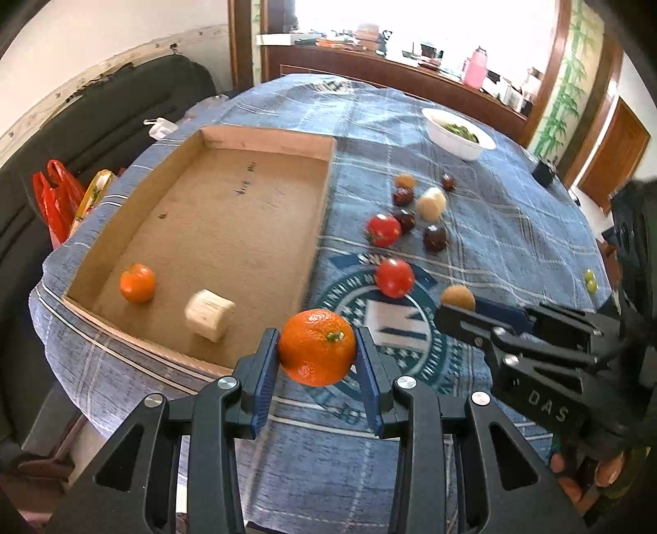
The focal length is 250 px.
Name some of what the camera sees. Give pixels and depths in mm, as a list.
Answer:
- smaller mandarin [136,282]: 171 mm
- shallow cardboard tray [263,141]: 321 mm
- orange mandarin [316,346]: 101 mm
- pale banana chunk [209,315]: 159 mm

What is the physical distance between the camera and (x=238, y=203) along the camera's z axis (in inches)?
10.36

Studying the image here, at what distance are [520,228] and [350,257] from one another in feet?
0.95

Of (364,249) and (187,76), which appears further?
(187,76)

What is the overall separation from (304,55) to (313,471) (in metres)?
1.25

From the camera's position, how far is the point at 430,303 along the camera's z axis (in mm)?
212

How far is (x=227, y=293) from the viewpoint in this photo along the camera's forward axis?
7.91 inches

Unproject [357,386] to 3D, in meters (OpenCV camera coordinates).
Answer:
(0.031, 0.086, 0.169)

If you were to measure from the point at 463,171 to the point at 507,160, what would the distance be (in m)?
0.24

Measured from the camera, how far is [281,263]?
22.3 cm

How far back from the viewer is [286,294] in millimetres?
206

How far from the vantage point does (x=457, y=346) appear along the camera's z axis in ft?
0.62

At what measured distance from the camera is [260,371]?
8.6 centimetres

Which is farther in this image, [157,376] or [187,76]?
[187,76]

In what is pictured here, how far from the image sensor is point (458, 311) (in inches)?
5.14

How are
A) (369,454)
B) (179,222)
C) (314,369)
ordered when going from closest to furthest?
(314,369)
(369,454)
(179,222)

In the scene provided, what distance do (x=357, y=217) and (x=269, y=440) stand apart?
225 mm

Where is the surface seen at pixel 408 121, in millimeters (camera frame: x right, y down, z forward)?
(197, -315, 449)
